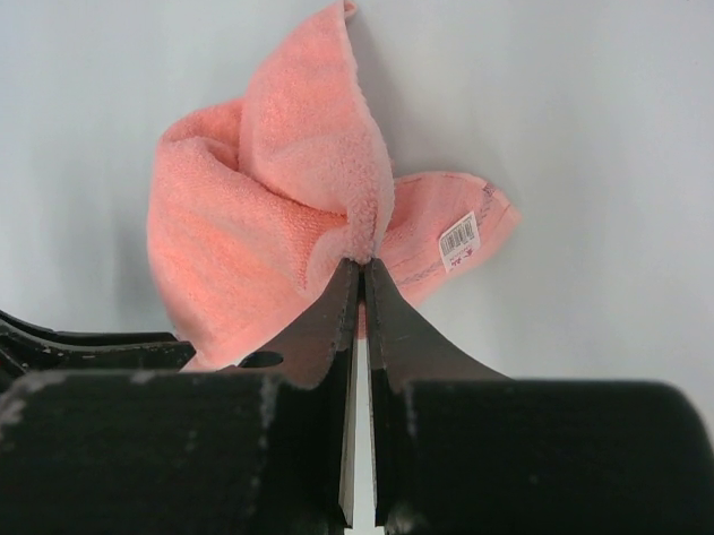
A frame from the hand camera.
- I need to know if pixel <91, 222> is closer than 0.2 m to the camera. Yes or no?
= no
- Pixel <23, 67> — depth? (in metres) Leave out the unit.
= 0.471
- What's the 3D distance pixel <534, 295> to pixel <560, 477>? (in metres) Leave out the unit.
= 0.312
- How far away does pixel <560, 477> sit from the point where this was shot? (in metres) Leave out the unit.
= 0.031
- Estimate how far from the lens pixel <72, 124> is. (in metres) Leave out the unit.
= 0.444
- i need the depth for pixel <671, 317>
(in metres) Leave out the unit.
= 0.295
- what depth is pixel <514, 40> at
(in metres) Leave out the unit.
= 0.345
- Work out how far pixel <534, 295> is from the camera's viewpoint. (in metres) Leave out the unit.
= 0.320
